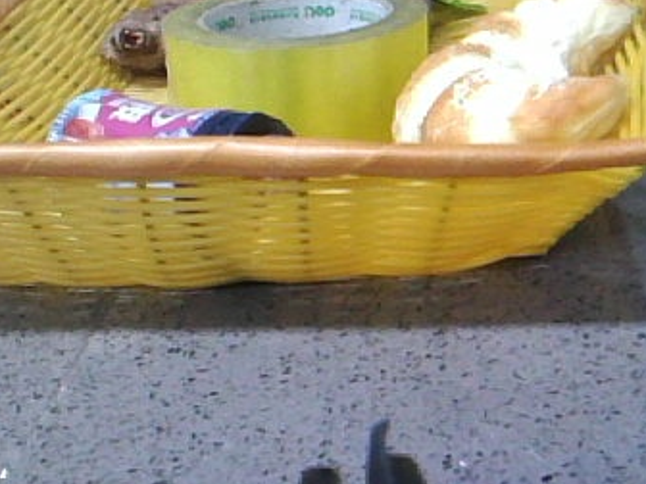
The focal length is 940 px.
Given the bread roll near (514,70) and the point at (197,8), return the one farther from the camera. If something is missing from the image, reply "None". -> The point at (197,8)
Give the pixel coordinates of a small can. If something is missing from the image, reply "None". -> (149,121)
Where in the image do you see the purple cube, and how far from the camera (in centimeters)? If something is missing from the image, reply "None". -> None
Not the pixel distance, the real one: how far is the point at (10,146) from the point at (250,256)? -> Around 7.5 cm
